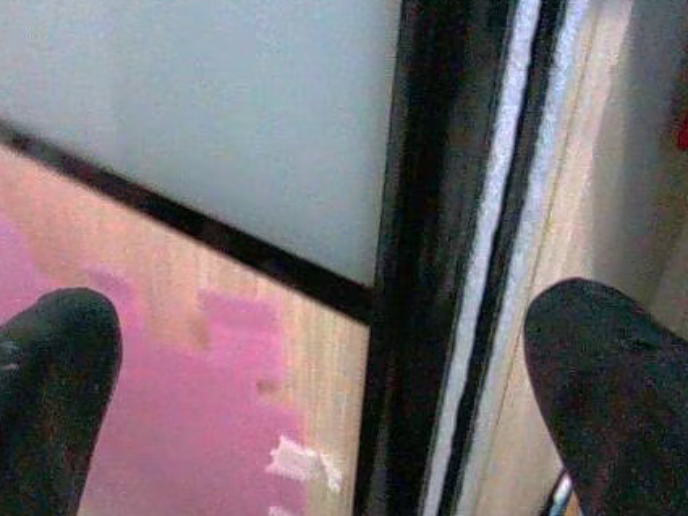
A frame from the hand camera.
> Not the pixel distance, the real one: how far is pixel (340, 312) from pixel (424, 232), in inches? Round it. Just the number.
3
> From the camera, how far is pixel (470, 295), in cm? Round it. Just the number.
27
